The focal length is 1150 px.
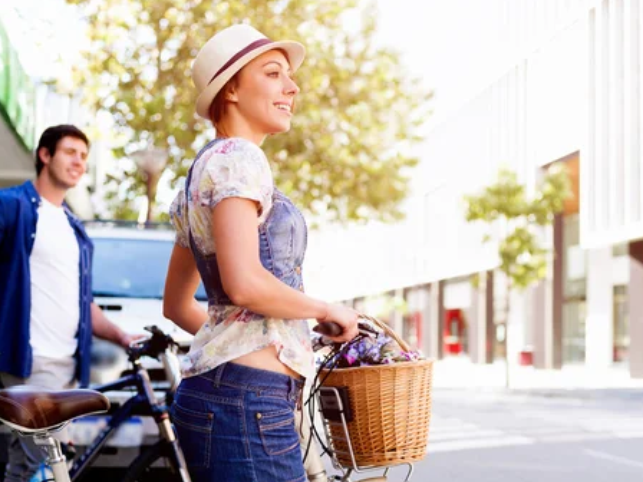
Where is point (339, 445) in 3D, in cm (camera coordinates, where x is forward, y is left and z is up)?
(283, -4, -51)

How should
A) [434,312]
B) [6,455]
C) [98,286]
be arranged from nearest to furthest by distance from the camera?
[6,455]
[98,286]
[434,312]

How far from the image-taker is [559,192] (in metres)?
29.5

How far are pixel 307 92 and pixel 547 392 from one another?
896 centimetres

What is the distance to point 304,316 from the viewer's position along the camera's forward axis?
2508mm

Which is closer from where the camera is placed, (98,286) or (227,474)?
(227,474)

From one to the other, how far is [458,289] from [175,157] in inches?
1501

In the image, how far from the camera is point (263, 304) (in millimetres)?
2462

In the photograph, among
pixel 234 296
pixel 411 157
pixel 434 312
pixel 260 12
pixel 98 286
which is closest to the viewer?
pixel 234 296

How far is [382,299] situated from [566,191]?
45199mm

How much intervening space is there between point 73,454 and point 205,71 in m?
2.40

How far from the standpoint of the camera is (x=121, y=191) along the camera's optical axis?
87.8 ft

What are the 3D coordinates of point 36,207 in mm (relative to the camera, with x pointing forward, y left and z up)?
(4651, 1147, 135)

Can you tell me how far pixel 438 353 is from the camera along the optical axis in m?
61.8

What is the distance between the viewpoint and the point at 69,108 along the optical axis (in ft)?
76.1

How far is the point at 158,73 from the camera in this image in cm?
2041

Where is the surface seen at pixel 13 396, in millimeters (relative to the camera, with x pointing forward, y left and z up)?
(3069, 821, -416)

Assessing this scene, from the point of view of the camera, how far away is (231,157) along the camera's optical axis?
2.52m

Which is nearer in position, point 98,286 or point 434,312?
point 98,286

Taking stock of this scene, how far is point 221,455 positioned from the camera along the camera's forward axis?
2519 millimetres

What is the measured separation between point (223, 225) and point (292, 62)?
0.52 m

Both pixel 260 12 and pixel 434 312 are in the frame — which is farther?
pixel 434 312

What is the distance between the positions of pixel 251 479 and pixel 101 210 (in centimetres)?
2793
